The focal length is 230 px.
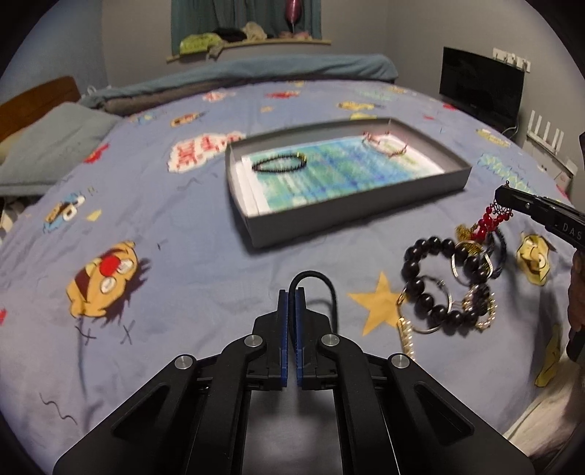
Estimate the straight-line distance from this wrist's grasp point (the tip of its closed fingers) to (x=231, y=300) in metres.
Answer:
0.050

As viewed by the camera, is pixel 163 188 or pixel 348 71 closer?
pixel 163 188

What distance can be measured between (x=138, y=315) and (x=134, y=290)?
0.029m

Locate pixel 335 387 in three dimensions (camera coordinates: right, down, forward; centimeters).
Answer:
(1.4, 4.7, 6.1)

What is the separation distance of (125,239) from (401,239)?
29.2 cm

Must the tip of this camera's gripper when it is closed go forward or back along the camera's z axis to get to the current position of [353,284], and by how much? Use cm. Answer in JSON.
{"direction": "forward", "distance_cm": 3.0}

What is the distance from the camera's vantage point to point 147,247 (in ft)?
0.650

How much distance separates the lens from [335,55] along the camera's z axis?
94.4cm

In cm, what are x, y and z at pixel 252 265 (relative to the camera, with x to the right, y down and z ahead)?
(-3.2, 2.0, 18.0)

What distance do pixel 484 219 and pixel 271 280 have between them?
21.6 centimetres

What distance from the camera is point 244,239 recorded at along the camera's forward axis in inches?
8.03

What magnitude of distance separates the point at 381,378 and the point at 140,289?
188 mm

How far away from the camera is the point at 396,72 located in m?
0.946

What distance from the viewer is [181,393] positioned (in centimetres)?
4.6

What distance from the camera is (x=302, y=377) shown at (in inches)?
2.41

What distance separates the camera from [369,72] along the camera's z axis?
0.947 meters

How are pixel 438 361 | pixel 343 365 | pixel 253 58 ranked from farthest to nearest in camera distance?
pixel 253 58 > pixel 438 361 > pixel 343 365

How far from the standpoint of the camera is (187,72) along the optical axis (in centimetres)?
81.9

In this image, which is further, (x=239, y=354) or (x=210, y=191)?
(x=210, y=191)

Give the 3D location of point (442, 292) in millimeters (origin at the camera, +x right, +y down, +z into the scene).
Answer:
(123, 42, 151)

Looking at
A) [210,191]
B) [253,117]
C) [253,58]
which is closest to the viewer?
[210,191]

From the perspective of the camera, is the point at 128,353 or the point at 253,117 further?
the point at 253,117

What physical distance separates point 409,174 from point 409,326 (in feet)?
0.685

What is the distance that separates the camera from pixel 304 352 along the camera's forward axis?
73 mm

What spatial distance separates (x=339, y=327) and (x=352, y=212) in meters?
0.105

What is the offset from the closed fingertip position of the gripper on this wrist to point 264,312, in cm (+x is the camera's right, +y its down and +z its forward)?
(-1.9, 1.4, 1.7)

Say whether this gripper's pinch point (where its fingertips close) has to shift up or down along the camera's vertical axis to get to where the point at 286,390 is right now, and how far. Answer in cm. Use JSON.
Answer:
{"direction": "down", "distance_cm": 5.5}
